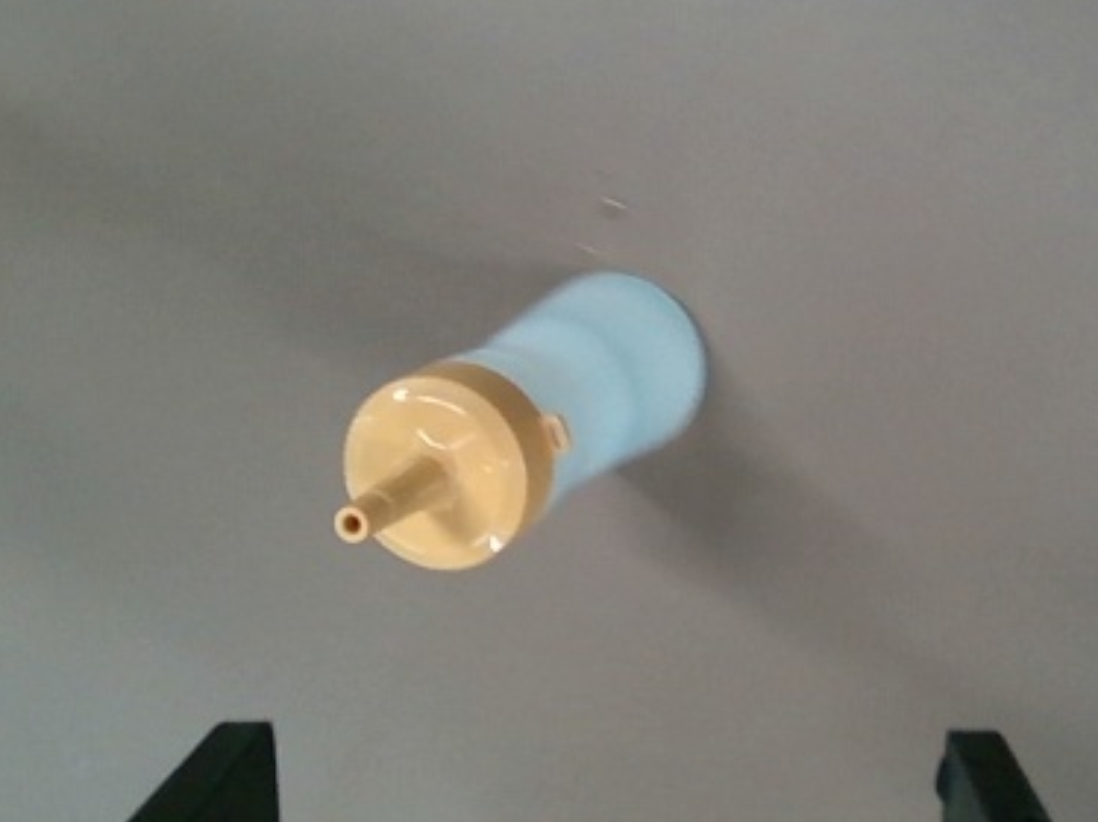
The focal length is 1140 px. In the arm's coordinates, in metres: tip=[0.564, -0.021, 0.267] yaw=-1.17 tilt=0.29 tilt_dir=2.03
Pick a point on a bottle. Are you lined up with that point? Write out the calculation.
Bottle: at (482, 438)
Where the gripper would land: (867, 405)
Error right in the picture ~ -0.077 m
Error up in the picture ~ 0.018 m (measured in the arm's xy plane; from this camera angle, the point appears below the landing spot)
Picture right, in the arm's axes = (cos(yaw), sin(yaw)) = (cos(-1.17), sin(-1.17)) = (0.390, -0.921)
Picture up, in the arm's axes = (-sin(yaw), cos(yaw)) = (0.921, 0.390)
Move = error right * picture right + error up * picture up = -0.077 * (0.390, -0.921) + 0.018 * (0.921, 0.390) = (-0.013, 0.078) m
Target = tip + move = (0.564, -0.021) + (-0.013, 0.078) = (0.551, 0.057) m
Length of the move = sqrt((-0.013)**2 + 0.078**2) = 0.079 m
Lined up (within 0.02 m)? 0.079 >= 0.02, so no
